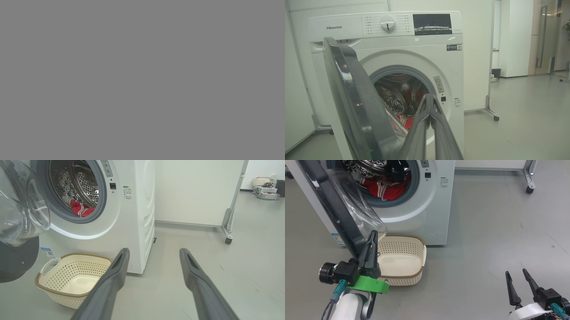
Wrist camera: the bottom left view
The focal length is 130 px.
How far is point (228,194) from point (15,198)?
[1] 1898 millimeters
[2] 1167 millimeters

[2] 1167 millimeters

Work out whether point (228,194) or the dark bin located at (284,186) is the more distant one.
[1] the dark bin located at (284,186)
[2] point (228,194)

[1] the dark bin located at (284,186)

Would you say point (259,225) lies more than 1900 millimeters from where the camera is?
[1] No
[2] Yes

[1] No

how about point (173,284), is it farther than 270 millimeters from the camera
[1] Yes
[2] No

[1] Yes

